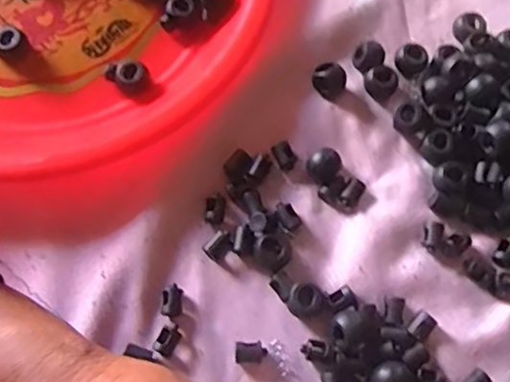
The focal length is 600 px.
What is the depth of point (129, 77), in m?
0.312
